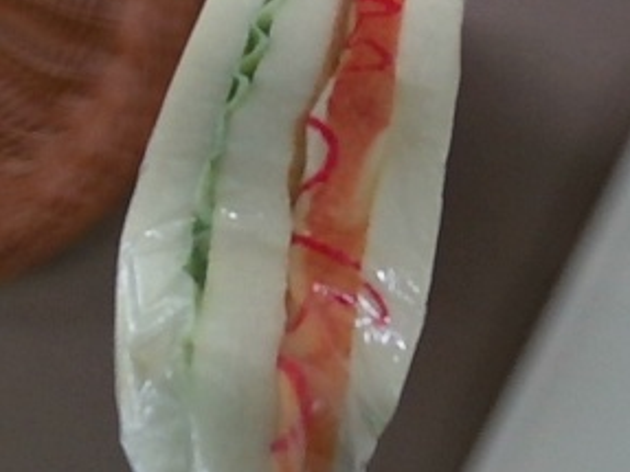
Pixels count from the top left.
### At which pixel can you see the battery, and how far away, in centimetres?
No battery in view.

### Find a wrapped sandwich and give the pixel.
(216, 295)

